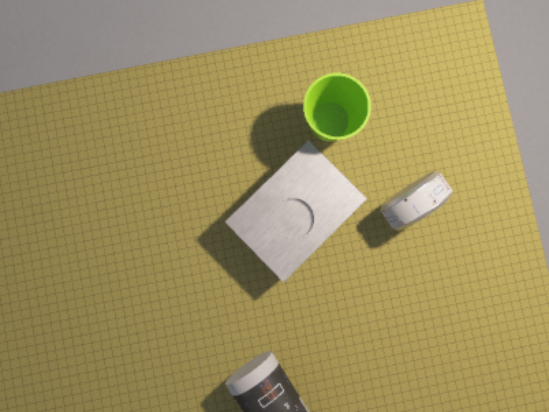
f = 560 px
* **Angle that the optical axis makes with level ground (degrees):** 88
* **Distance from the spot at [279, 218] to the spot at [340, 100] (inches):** 6.7
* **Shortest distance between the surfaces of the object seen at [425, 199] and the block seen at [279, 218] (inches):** 0.8
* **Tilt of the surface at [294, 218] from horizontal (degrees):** 0
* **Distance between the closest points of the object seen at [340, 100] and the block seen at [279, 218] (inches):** 0.5
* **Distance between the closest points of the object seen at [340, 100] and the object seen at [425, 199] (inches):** 3.5
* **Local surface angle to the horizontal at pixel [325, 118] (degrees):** 0
